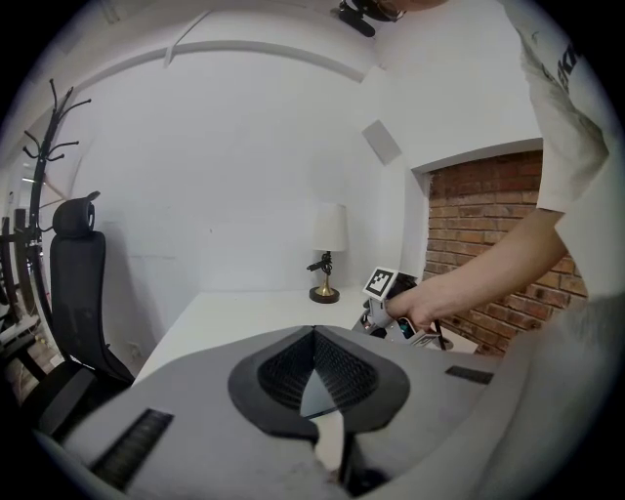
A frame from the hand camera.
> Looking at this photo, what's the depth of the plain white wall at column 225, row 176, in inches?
21.0 inches
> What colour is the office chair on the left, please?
The office chair is black.
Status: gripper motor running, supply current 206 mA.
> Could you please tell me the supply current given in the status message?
The supply current is 206 mA.
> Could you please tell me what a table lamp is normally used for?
Lighting up a room or desk
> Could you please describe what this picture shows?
A wide-angle view from behind a gripper shows a white table with a lamp on it, a chair and a coat rack to the left, and a person on the right reaching towards a device in front of a brick-lined recess.
